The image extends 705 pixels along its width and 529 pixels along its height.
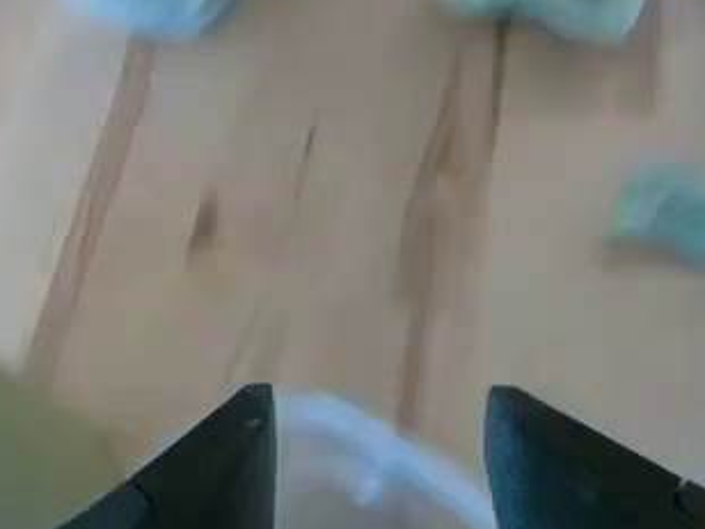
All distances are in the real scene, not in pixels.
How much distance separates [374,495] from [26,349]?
0.382 ft

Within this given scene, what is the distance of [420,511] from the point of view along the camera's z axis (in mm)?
178

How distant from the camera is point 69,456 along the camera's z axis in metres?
0.18

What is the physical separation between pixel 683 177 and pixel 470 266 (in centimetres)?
5.9

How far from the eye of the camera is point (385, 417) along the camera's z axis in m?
0.19

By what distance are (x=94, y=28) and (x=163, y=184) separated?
0.259 ft

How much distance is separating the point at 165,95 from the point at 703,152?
0.17m

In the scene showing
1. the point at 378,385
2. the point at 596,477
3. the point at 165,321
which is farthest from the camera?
the point at 165,321

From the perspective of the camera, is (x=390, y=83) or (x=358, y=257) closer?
(x=358, y=257)

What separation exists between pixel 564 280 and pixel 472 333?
0.03 m

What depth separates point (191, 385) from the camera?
0.20m

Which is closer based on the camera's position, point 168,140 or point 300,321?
point 300,321

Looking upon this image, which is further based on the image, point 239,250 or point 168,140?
point 168,140

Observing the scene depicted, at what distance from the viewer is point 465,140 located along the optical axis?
21.8cm

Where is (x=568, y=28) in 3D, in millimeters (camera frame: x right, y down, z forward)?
(64, -70, 227)

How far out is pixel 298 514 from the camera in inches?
7.21

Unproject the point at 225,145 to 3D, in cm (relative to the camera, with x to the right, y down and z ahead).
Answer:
(-4.1, -3.8, 23.6)

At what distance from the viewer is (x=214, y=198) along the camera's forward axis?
0.23 metres

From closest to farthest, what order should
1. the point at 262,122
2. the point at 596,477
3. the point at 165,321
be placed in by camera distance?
1. the point at 596,477
2. the point at 165,321
3. the point at 262,122

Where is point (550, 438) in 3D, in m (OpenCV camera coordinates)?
(0.023, 0.020, 0.087)

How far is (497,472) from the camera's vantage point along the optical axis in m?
0.10

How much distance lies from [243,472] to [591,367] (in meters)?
0.13

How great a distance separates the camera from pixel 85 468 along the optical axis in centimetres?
18.5
